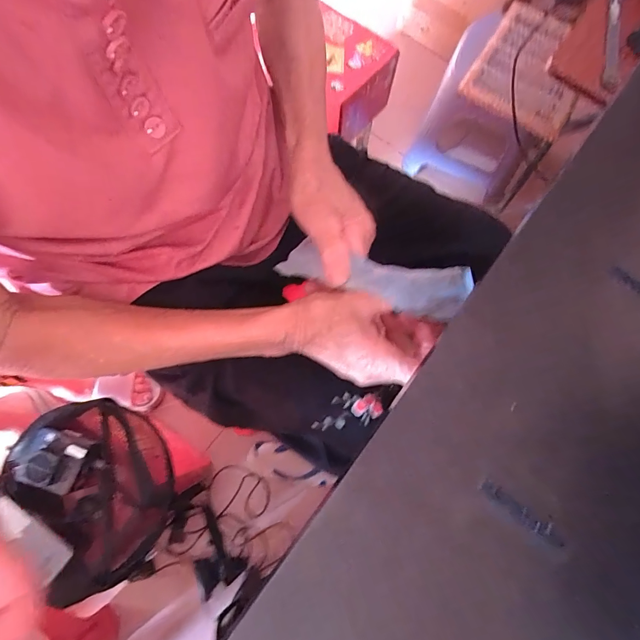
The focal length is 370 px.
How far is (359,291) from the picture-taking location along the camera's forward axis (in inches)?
11.73

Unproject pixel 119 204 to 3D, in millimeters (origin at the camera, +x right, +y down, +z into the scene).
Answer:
(-134, -77, 249)

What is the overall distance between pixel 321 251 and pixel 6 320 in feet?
0.748

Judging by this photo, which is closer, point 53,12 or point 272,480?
point 53,12

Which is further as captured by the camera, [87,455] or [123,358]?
[87,455]

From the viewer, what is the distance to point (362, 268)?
0.987 ft

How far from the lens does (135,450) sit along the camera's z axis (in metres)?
0.595

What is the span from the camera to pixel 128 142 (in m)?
0.231

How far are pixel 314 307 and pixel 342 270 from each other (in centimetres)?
3.6

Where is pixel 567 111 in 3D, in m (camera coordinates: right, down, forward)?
(0.554, -0.467, 0.837)

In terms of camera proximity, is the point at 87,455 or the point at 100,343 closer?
the point at 100,343

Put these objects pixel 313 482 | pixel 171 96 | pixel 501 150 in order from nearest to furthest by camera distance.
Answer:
pixel 171 96
pixel 313 482
pixel 501 150

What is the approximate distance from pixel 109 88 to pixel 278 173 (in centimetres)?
20.8

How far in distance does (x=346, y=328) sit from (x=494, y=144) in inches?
42.35

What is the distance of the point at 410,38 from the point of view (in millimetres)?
1309

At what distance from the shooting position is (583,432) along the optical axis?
0.469 metres

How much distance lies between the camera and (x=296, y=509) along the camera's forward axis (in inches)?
32.74

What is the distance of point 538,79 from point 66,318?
3.396ft

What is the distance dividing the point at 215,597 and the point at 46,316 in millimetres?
804

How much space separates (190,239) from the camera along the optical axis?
33.5 centimetres

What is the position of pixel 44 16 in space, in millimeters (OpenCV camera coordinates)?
(-109, -120, 148)

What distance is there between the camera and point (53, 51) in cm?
16.2

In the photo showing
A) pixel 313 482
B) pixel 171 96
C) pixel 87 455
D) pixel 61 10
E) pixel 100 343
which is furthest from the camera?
pixel 313 482
